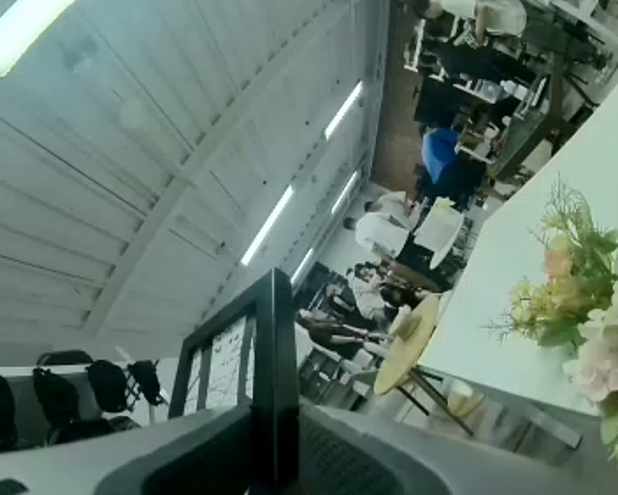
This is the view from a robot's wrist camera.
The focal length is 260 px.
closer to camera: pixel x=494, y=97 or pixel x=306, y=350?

pixel x=494, y=97

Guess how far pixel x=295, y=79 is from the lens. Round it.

3.0m

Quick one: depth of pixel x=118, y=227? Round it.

1.8m

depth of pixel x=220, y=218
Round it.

3.0m

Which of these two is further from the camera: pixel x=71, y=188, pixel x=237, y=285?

pixel x=237, y=285

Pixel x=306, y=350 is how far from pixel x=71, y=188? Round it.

4.0m

